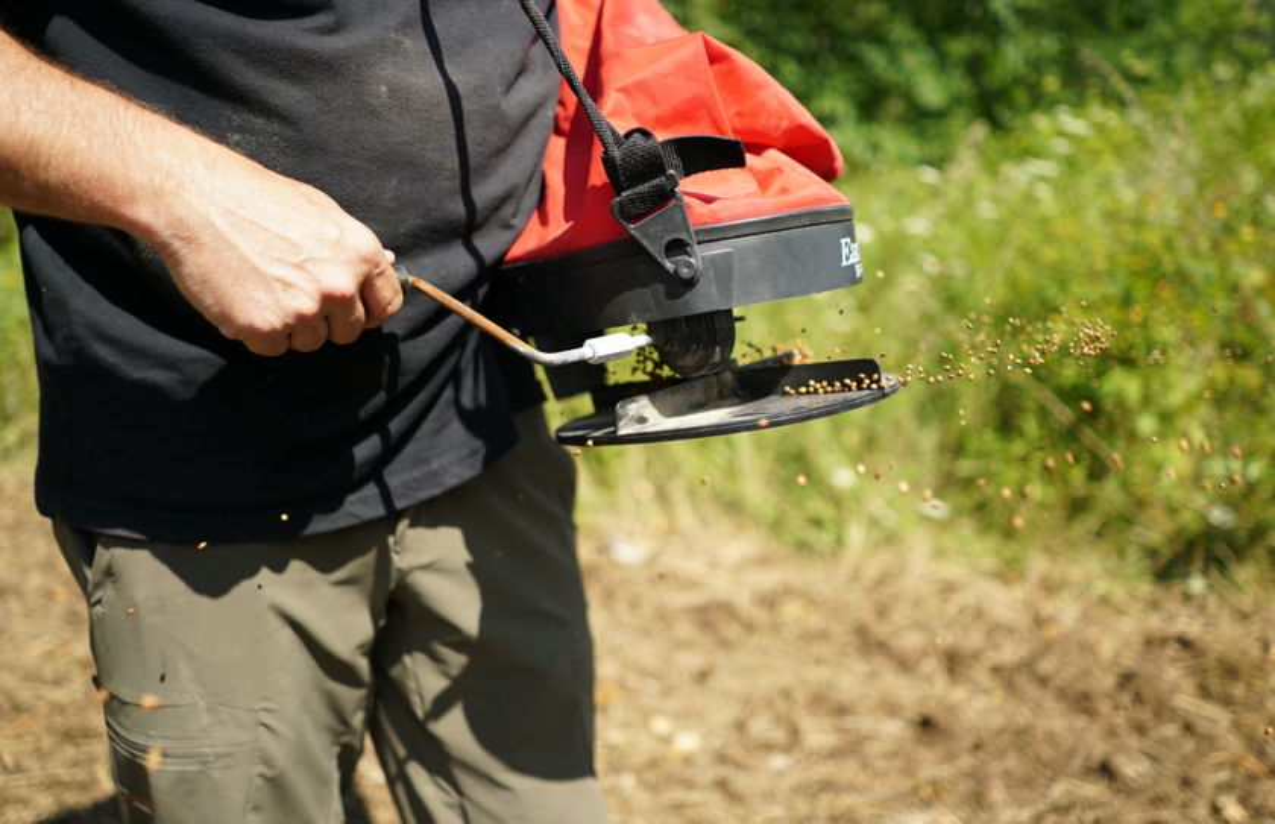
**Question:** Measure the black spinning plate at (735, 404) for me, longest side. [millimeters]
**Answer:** 227 mm or so.

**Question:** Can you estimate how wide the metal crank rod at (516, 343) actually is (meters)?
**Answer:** I'd estimate 0.009 m.

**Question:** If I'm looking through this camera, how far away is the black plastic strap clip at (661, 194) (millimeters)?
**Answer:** I'd estimate 1009 mm.

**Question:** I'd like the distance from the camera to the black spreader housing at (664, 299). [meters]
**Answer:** Its depth is about 1.036 m.

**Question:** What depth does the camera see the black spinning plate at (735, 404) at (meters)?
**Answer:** 1.113 m or so.

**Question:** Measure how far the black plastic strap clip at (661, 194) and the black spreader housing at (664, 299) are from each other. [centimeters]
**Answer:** roughly 6.9 cm

